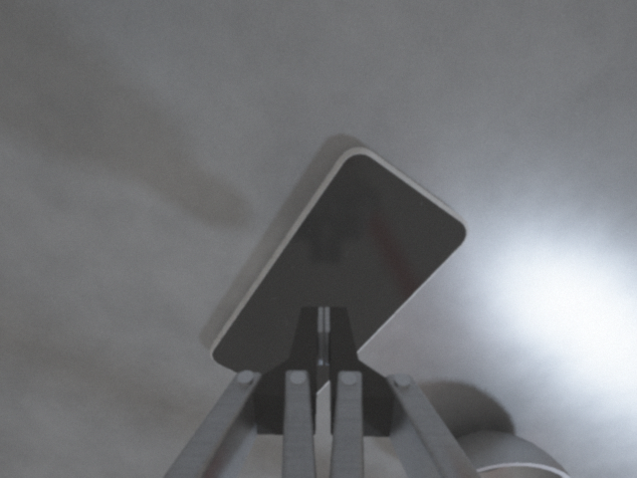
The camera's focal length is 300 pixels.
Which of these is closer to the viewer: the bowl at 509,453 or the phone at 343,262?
The closer one is the phone.

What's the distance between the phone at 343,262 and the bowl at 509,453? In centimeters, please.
About 15.5 cm.

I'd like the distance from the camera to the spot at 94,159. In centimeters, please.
The spot at 94,159 sits about 14.2 cm away.

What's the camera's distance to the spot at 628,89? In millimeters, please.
Depth: 124 mm.

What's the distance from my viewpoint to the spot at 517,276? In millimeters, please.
It's about 161 mm away.

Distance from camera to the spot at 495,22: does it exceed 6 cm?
Yep.

